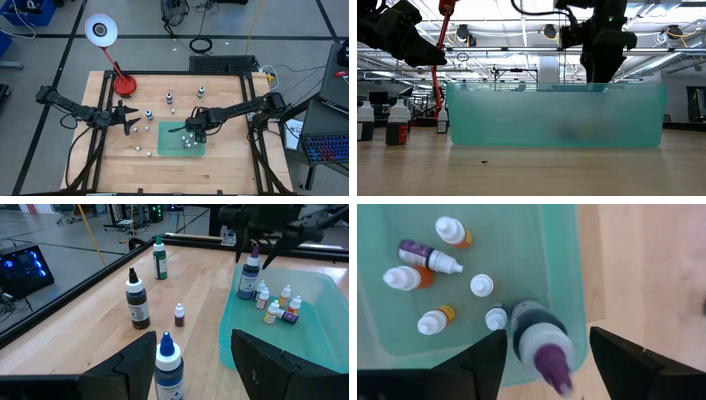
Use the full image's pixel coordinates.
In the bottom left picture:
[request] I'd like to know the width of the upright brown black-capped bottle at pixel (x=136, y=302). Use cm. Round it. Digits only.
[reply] 3
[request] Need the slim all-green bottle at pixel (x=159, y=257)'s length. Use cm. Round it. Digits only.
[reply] 12
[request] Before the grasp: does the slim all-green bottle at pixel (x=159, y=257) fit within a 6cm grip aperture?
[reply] yes
